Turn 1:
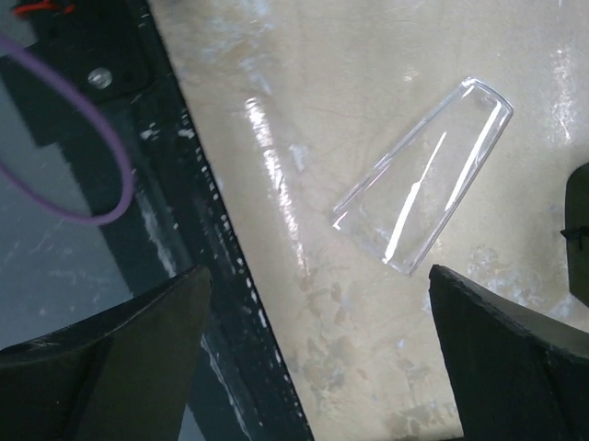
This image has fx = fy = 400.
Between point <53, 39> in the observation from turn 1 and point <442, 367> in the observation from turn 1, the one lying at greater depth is point <442, 367> in the observation from turn 1.
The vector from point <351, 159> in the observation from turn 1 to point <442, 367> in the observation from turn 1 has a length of 8.0 in.
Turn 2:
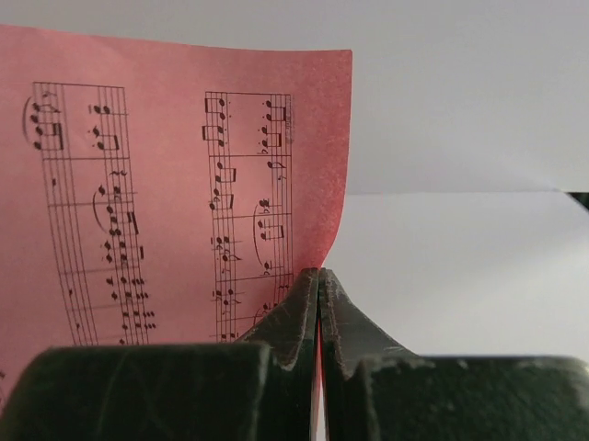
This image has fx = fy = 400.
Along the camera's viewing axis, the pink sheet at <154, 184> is 5.2 in out.
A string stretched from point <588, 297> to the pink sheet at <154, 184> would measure 23.9 in.
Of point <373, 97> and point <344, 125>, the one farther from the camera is point <373, 97>.
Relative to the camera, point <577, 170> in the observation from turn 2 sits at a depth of 27.0 in.
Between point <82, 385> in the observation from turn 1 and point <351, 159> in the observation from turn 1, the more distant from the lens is point <351, 159> in the observation from turn 1.
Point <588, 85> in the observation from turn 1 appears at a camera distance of 9.4 in.
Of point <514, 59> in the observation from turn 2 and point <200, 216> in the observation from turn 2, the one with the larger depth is point <514, 59> in the observation from turn 2.
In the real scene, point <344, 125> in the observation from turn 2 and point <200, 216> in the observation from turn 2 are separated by 2.3 in, point to point.
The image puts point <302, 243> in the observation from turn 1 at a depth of 12.7 in.
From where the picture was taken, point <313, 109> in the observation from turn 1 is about 11.1 in away.
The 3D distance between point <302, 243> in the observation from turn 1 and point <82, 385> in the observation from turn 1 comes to 10.0 in.
